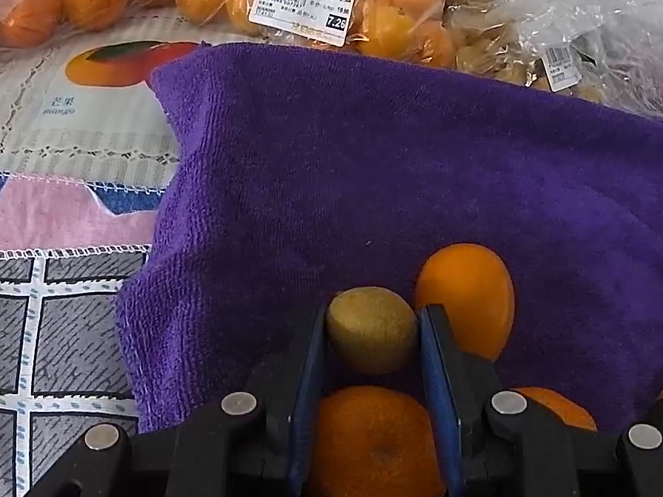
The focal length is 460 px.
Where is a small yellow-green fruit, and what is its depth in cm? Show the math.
Position in the image: (372, 328)
Endpoints: (367, 287), (377, 375)
Size in pixels = √((377 − 367)² + (375 − 287)²) = 89 px
Real size ≈ 2.3 cm
Depth = focal length × real size / size in pixels = 460 × 2.3 / 89 = 11.9 cm
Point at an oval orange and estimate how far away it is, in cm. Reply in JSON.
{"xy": [468, 299], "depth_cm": 12.8}
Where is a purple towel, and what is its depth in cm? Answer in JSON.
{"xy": [453, 169], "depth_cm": 19.9}
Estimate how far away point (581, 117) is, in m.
0.221
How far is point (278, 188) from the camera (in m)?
0.149
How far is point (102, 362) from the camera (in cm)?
10.8
